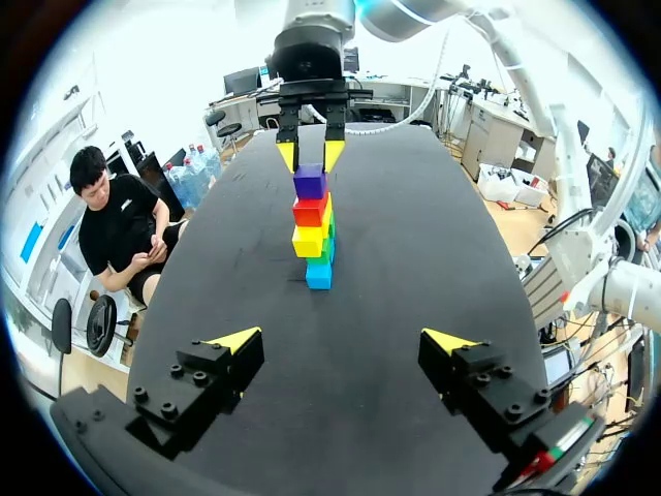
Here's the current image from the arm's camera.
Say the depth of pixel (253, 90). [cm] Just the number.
209.9
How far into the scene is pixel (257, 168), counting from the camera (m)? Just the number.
0.540
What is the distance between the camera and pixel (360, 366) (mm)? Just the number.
236
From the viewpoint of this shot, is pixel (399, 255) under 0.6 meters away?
Yes
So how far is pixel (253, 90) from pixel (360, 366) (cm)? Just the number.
316.0
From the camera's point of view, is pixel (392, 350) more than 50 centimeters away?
No
